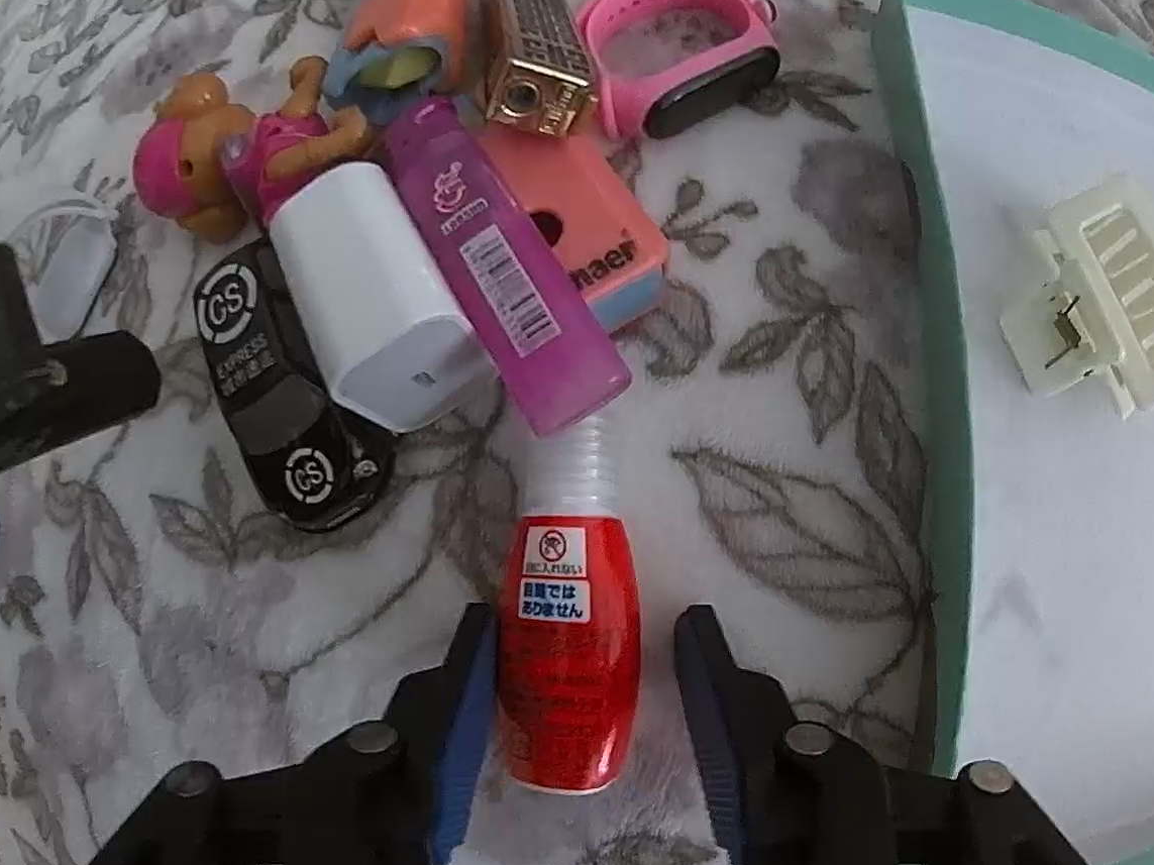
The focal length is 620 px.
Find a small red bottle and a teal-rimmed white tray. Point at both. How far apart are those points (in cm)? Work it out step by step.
Small red bottle: pixel (568, 661), depth ≈ 10.8 cm
Teal-rimmed white tray: pixel (935, 313), depth ≈ 11.4 cm
Offset across the image ≈ 10.3 cm
Depth offset = 11.4 - 10.8 = 0.6 cm
Distance = sqrt(offset across the image^2 + depth offset^2) = sqrt(10.3^2 + 0.6^2) = 10.3 cm
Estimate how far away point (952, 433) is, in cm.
10.4
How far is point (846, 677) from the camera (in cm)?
11.9
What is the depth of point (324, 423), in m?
0.120
